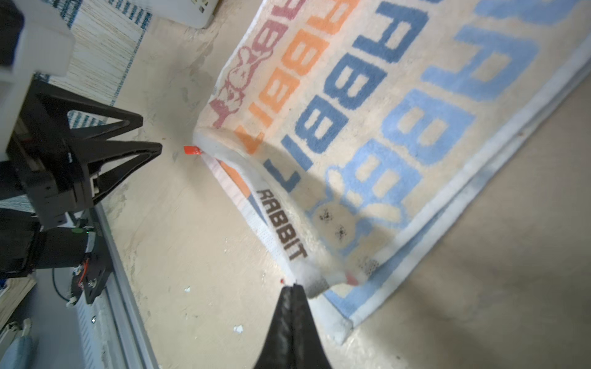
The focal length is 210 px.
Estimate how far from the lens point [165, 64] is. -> approximately 38.5 centimetres
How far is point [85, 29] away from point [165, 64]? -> approximately 29.4 centimetres
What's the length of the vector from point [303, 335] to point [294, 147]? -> approximately 13.5 centimetres
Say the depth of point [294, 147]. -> approximately 17.9 centimetres
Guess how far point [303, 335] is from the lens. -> approximately 6.6 centimetres
